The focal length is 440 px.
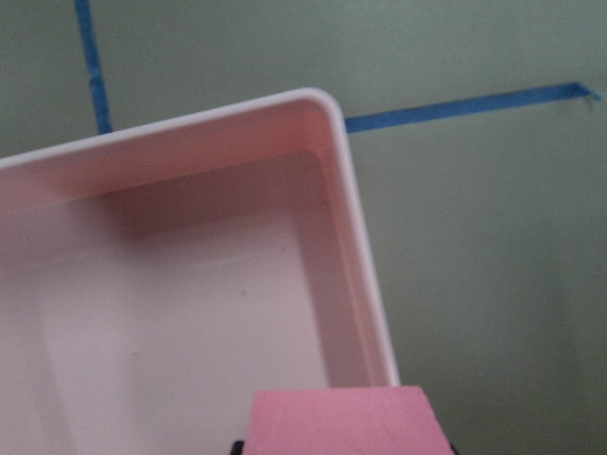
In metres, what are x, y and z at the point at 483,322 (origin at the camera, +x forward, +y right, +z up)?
(0.289, 0.118, -0.064)

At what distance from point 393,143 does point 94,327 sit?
0.237m

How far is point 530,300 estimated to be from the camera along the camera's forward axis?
0.288 meters

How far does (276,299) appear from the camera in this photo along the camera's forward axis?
11.52 inches

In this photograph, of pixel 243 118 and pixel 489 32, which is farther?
pixel 489 32

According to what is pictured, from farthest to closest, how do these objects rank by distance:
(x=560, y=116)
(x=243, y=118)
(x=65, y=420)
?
1. (x=65, y=420)
2. (x=560, y=116)
3. (x=243, y=118)

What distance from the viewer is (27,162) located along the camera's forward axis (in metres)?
0.195

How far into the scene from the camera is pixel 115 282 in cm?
29.8

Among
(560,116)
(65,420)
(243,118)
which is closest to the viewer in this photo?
(243,118)

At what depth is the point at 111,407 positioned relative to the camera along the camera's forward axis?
0.987ft

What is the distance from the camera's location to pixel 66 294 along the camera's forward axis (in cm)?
30.0

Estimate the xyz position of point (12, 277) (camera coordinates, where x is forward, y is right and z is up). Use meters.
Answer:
(0.302, -0.201, -0.035)

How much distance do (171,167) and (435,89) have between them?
0.574 feet

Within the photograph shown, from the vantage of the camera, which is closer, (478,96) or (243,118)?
(243,118)

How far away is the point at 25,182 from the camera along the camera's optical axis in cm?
22.8

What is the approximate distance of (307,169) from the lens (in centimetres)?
28.9

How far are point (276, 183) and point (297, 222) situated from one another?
29 millimetres

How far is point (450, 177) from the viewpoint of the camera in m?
0.287

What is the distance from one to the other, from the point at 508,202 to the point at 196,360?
0.232m

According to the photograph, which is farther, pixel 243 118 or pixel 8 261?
pixel 8 261

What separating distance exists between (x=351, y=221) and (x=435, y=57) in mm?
159

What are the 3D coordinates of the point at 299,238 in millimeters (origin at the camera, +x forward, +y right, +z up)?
(291, -4, -8)

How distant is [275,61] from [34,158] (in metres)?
0.159
